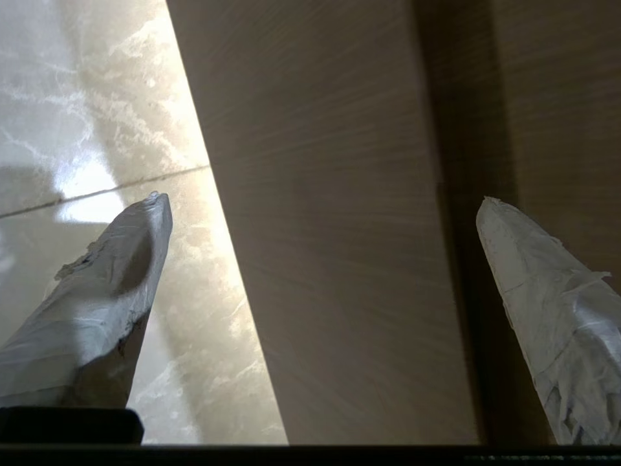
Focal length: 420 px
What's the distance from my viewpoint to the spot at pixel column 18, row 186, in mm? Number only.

467

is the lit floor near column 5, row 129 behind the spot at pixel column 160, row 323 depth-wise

no

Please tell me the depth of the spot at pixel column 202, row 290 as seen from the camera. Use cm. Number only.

57.9

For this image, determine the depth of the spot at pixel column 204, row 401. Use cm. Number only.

58.6

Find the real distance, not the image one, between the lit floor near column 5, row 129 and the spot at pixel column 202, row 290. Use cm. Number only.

30.7

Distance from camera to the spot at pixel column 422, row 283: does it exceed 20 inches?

no

